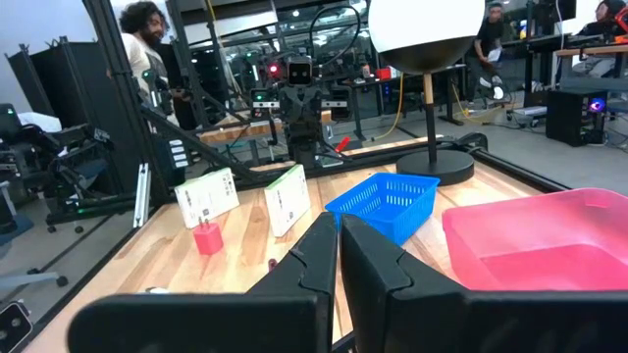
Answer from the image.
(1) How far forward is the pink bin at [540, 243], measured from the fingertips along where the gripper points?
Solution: approximately 22.9 cm
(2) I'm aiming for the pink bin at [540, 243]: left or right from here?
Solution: right
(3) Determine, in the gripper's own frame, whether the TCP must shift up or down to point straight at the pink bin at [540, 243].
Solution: down
